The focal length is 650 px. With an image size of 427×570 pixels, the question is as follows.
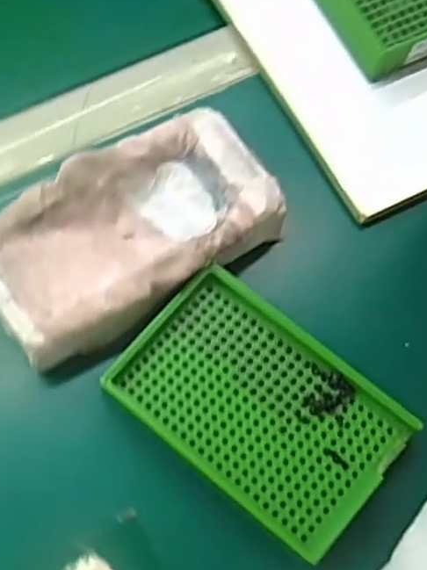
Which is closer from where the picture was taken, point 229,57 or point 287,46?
point 229,57

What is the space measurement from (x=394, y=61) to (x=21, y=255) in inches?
9.66

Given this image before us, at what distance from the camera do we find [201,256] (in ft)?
1.137

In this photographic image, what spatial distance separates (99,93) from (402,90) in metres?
0.182

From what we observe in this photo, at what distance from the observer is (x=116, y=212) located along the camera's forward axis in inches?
14.56

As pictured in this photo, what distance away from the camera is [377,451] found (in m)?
0.338

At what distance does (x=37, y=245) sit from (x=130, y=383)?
3.57 inches

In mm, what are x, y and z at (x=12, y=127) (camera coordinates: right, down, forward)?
(-125, -96, 401)

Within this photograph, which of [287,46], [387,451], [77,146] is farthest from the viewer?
[287,46]

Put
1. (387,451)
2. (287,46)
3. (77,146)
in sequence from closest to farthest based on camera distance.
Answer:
(387,451) → (77,146) → (287,46)

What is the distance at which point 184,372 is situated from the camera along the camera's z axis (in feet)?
1.123

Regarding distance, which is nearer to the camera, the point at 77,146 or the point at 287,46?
the point at 77,146

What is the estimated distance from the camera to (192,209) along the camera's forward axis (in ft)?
1.219

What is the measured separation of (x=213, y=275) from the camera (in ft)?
1.174

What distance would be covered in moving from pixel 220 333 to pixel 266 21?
0.848 feet

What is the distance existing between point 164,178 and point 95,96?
83mm

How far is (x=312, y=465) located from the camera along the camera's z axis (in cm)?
33.1

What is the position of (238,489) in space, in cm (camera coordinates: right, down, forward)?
(1.2, 10.4, 32.2)

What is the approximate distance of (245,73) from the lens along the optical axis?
43.8 cm

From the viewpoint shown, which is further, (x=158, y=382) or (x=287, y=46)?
(x=287, y=46)

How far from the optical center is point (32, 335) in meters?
0.320

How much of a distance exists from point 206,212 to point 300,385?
10.8 cm

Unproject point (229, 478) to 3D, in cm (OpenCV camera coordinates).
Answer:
(0.8, 9.8, 32.3)
